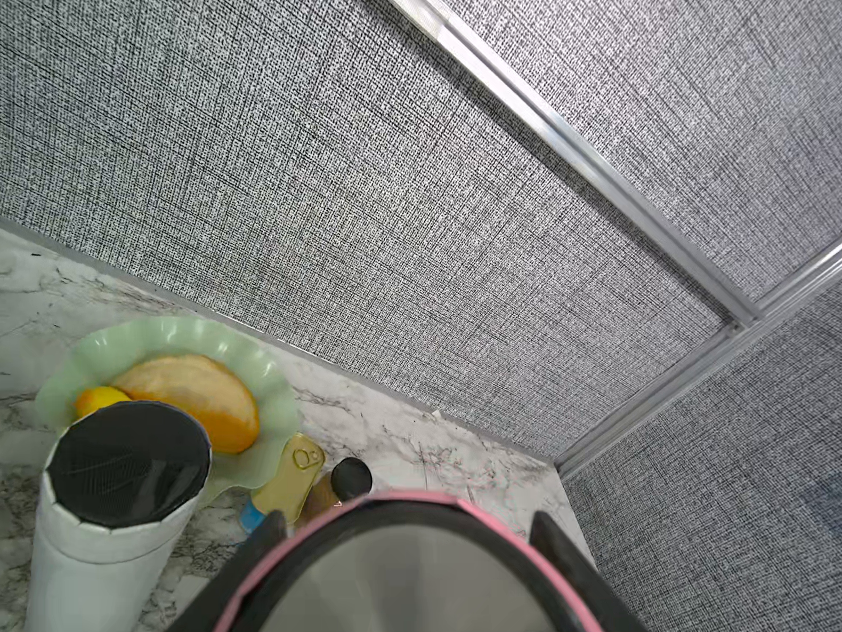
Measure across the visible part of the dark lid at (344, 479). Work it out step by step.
Real span ≈ 4.3 cm
Opposite edges: (331, 484), (369, 471)
Span in pixels = √((369 − 331)² + (484 − 471)²) = 40 px
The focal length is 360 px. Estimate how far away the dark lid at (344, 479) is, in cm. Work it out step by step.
Depth = focal length × real span / span in pixels = 360 × 4.3 / 40 = 38.7 cm
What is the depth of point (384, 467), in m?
0.536
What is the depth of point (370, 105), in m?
0.447
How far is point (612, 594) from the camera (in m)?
0.067
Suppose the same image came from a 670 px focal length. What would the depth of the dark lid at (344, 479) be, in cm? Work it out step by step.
Depth = focal length × real span / span in pixels = 670 × 4.3 / 40 = 72.0 cm
